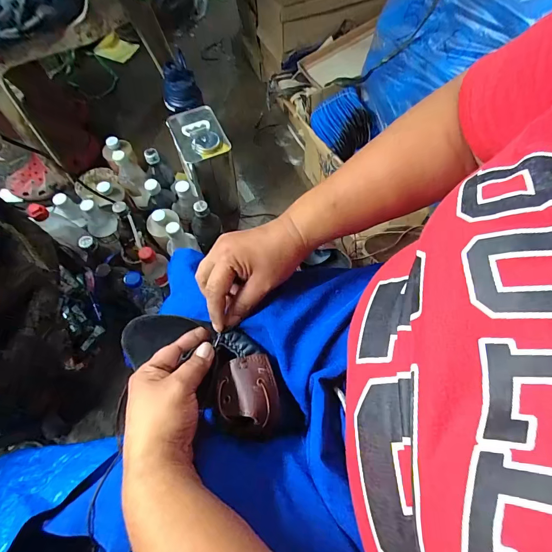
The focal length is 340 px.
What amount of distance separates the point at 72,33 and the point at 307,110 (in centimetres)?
50.7

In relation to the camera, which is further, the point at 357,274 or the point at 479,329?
the point at 357,274

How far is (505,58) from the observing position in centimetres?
24.7

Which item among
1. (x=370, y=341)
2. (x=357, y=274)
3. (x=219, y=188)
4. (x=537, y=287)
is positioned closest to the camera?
(x=537, y=287)

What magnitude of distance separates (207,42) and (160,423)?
133.0 centimetres

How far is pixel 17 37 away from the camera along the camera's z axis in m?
0.606

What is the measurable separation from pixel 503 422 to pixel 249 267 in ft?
0.742

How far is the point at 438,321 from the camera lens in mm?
173

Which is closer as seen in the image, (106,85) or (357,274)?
(357,274)

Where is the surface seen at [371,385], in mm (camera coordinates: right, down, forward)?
(64, 73, 226)

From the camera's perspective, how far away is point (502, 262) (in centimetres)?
15.7

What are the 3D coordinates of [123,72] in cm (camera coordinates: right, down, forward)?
(-55.0, -73.3, 121.5)

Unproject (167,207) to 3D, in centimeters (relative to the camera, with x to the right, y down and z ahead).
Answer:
(-25.7, -16.2, 80.0)

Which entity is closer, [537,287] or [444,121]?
[537,287]

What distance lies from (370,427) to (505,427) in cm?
9.4

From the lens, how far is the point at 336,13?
2.835ft

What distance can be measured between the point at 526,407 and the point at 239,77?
1251 mm

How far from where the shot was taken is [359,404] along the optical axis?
23.1 centimetres

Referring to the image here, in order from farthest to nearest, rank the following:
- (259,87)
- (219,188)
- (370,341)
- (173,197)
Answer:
(259,87) → (219,188) → (173,197) → (370,341)

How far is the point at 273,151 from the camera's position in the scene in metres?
1.008

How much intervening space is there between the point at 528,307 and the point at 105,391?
78.9 cm

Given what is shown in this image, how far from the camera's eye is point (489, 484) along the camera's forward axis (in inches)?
5.07

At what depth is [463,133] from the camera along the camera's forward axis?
277 millimetres
